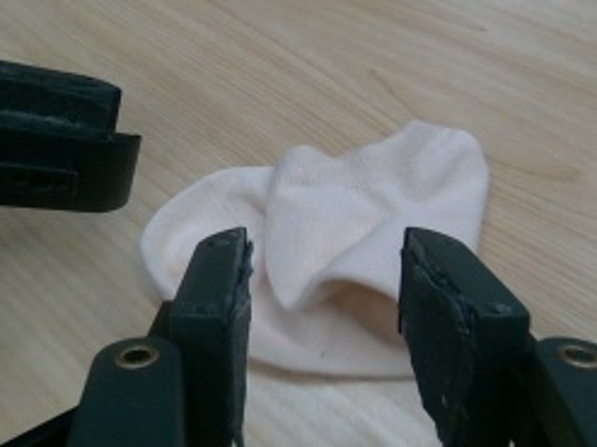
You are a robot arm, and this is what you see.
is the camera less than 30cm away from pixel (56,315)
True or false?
True.
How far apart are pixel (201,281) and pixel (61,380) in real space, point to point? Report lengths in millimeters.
110mm.
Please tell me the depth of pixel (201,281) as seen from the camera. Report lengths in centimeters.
8.2cm.
